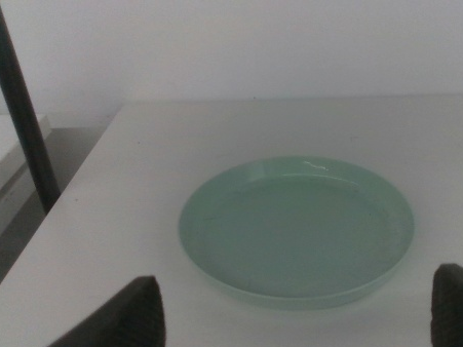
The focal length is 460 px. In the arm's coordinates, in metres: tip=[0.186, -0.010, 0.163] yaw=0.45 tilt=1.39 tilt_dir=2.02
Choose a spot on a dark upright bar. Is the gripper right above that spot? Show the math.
Dark upright bar: pixel (14, 98)
Going straight down, the gripper lands: below the image
Gap right in the image ≈ -0.227 m
Gap up in the image ≈ 0.284 m
Image right, in the arm's axes = (cos(yaw), sin(yaw)) = (cos(0.45), sin(0.45)) = (0.900, 0.435)
Image up, in the arm's axes = (-sin(yaw), cos(yaw)) = (-0.435, 0.900)
Move = gap right × image right + gap up × image up = -0.227 × (0.900, 0.435) + 0.284 × (-0.435, 0.900) = (-0.328, 0.157) m
Target = tip + move = (0.186, -0.010) + (-0.328, 0.157) = (-0.142, 0.147) m
Distance to move = √((-0.328)² + 0.157²) = 0.364 m
Lined up (within 0.02 m)? 0.364 ≥ 0.02, so no
